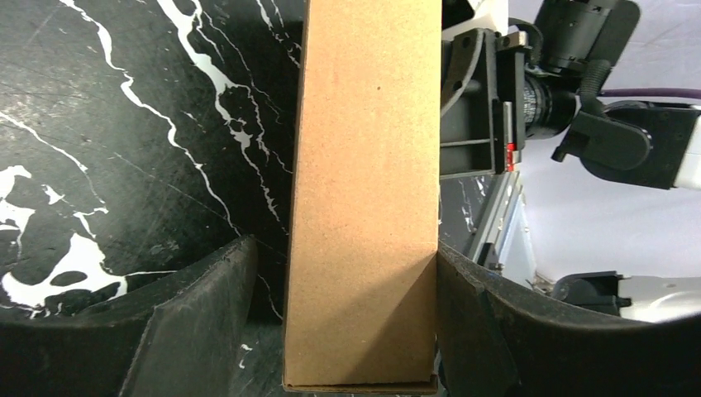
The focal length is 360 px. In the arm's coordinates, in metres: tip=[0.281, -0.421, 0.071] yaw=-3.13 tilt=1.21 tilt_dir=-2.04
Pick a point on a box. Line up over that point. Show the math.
Box: pixel (364, 236)
Spot straight below the gripper: (255, 242)
Offset right in the image ≈ -0.023 m (measured parallel to the ground, though from here the point appears right of the landing spot)
Offset up in the image ≈ 0.003 m
Image right, in the arm's axes = (cos(yaw), sin(yaw)) = (cos(-3.13), sin(-3.13)) = (-1.000, -0.012)
Image up, in the arm's axes = (-sin(yaw), cos(yaw)) = (0.012, -1.000)
Move = offset right × image right + offset up × image up = -0.023 × (-1.000, -0.012) + 0.003 × (0.012, -1.000) = (0.023, -0.003) m
New position = tip + move = (0.281, -0.421) + (0.023, -0.003) = (0.304, -0.424) m
Distance to move = √(0.023² + (-0.003)²) = 0.023 m
Lined up already (within 0.02 m)? 0.023 ≥ 0.02, so no
